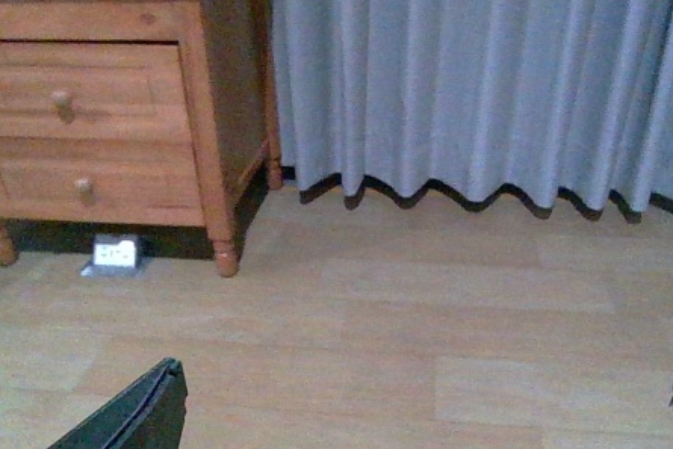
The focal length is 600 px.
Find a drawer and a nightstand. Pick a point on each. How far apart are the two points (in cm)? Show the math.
Drawer: pixel (55, 89), depth ≈ 86.1 cm
Nightstand: pixel (102, 89), depth ≈ 85.6 cm
Difference in the image plane ≈ 7.0 cm
Depth difference = 86.1 - 85.6 = 0.5 cm
Straight-line distance = √(difference in the image plane² + depth difference²) = √(7.0² + 0.5²) = 7.0 cm
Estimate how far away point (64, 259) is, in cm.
115.0
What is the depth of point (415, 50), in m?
1.073
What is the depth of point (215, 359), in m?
0.909
